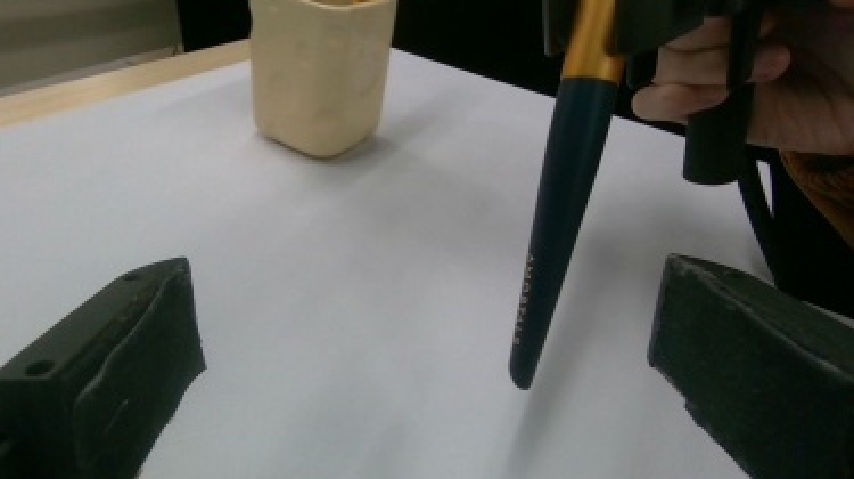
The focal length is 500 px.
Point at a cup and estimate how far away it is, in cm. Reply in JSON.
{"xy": [322, 37], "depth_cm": 31.1}
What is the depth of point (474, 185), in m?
0.371
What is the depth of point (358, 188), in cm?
34.6
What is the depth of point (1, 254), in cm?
25.1
